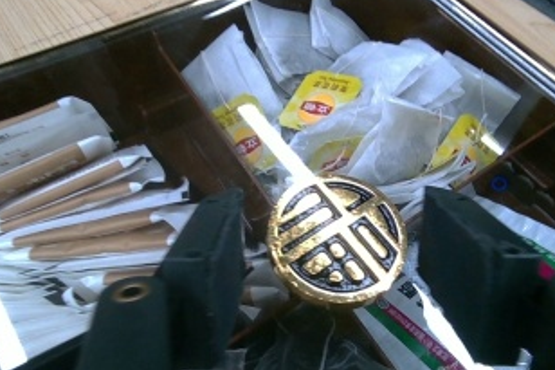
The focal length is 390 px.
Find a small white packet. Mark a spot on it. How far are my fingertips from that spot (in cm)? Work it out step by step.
Where the fingertips would meet: pixel (329, 212), depth: about 11.2 cm
Small white packet: pixel (337, 33), depth: about 19.1 cm
Forward = object depth - fingertip depth = 19.1 - 11.2 = 7.9 cm
Right of the fingertips: about 1.0 cm
Down from the fingertips: about -8.2 cm
Distance = sqrt(forward^2 + right^2 + down^2) = sqrt(7.9^2 + 1.0^2 + (-8.2)^2) = 11.4 cm
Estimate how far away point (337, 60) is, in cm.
18.3
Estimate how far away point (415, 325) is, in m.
0.122
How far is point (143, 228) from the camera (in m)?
0.131
